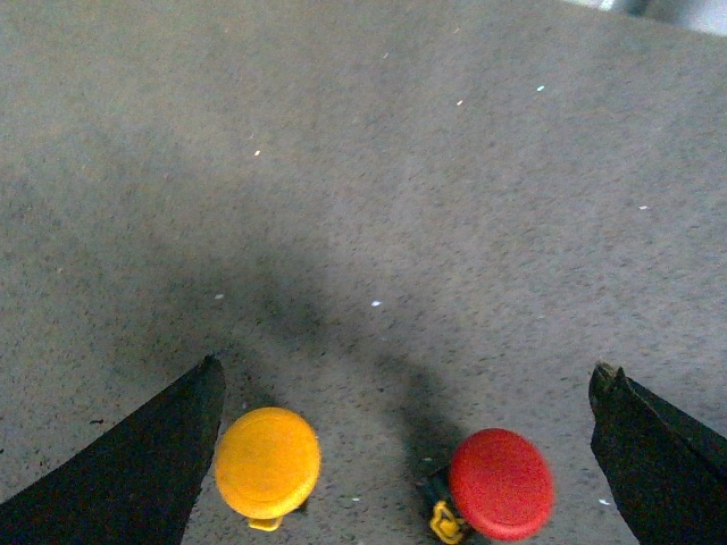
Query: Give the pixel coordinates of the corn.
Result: No corn in view, so I can't say.
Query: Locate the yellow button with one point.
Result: [268, 463]
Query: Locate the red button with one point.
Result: [501, 484]
